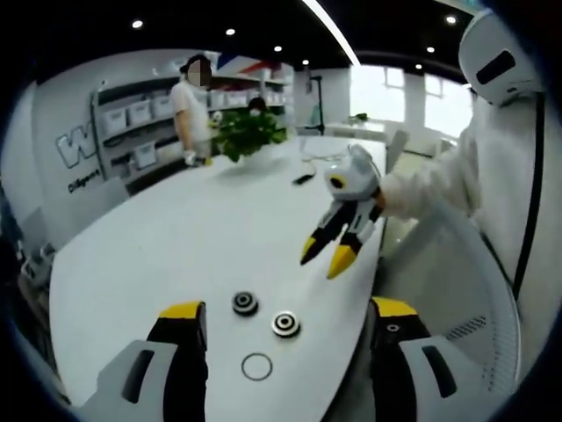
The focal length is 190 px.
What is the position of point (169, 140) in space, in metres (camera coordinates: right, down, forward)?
(-1.748, -1.138, 2.269)

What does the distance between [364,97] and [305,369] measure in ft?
18.091

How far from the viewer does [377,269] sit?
348mm

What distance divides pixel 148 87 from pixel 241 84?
5.961 feet

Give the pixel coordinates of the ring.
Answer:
[256,366]

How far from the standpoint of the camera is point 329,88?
423.3 centimetres

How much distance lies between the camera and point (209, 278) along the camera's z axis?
345 mm

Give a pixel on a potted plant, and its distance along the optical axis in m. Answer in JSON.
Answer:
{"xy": [247, 132], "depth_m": 0.753}

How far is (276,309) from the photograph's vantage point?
28.4 centimetres

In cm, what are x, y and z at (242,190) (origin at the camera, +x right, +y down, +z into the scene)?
(-16.3, -9.8, 71.1)

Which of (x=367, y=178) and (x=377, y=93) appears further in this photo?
(x=377, y=93)

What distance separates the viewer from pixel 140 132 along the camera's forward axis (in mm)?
1807

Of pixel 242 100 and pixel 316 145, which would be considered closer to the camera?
pixel 316 145

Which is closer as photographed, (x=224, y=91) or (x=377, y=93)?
(x=224, y=91)

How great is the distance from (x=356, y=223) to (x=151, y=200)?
2.924ft

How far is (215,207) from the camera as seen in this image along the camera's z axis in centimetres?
60.5

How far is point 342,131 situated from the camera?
2.946 meters

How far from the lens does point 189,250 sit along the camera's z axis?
1.381 ft

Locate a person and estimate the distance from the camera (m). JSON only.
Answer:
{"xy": [189, 105], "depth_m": 1.056}

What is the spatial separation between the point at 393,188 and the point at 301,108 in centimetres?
541.5
